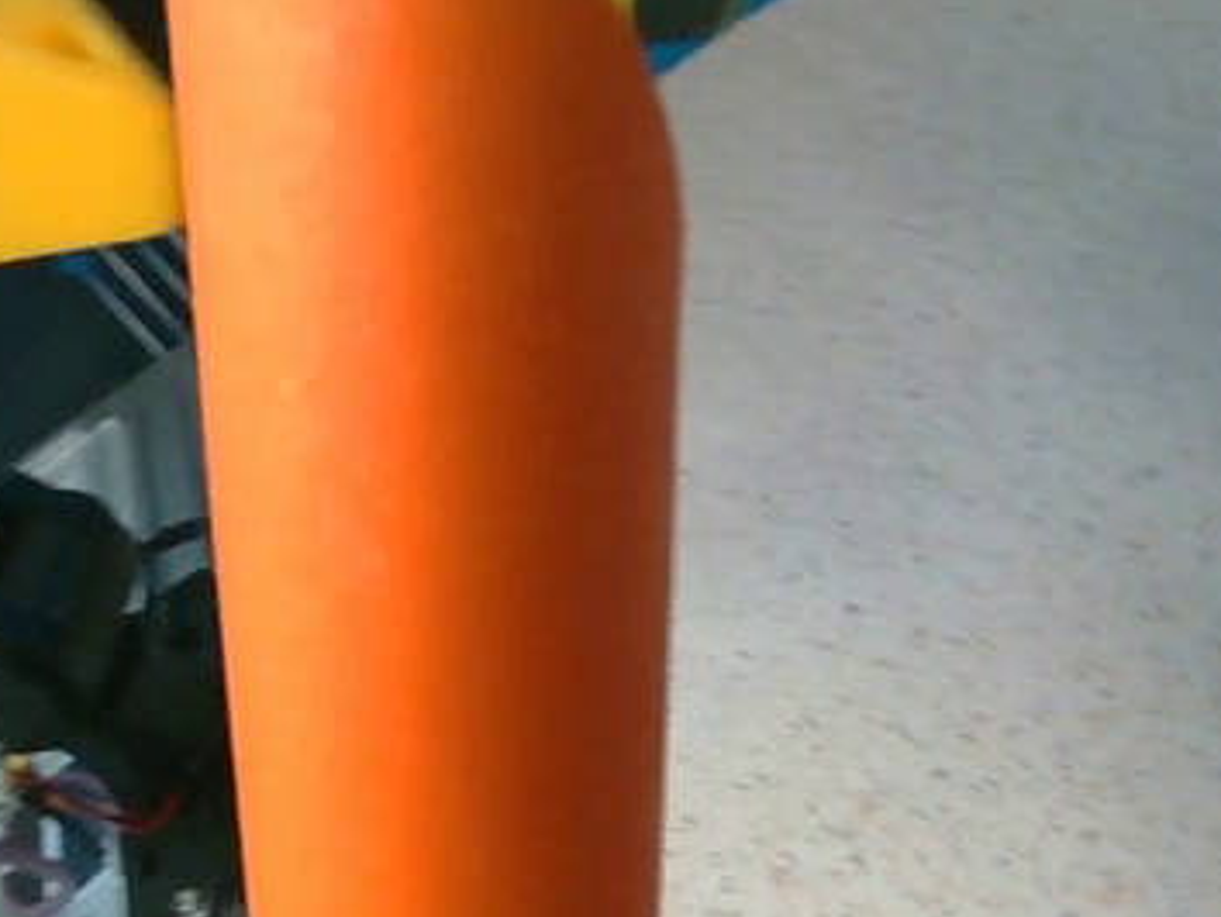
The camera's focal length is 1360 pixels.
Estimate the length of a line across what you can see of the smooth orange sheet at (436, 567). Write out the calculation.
Physical span ≈ 1.5 cm
Edges: (222, 586), (665, 548)
Span in pixels = √((665 - 222)² + (586 - 548)²) = 445 px
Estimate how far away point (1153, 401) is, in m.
0.455
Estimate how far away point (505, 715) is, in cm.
4.2
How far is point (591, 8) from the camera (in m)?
0.040
